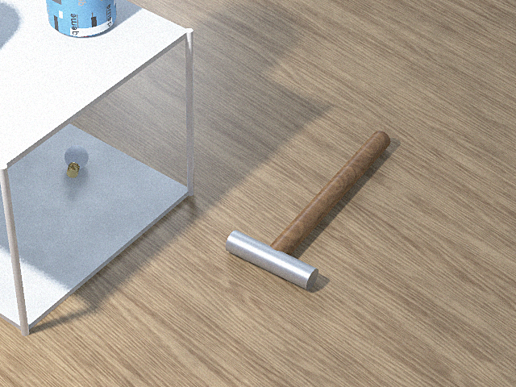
**Report the depth value at pixel column 500, row 233.
(1) 0.22 meters
(2) 0.84 meters
(3) 1.61 meters
(4) 0.43 meters**
3

**What distance separates the hammer at column 307, row 220 from the camera?
(1) 1.59 meters
(2) 0.98 meters**
1

**How far does the camera sit from the bulb at column 75, row 160?
(1) 1.64 meters
(2) 1.12 meters**
1

**Estimate the camera's range to pixel column 70, row 27.
(1) 0.39 meters
(2) 2.82 meters
(3) 1.46 meters
(4) 0.75 meters**
3

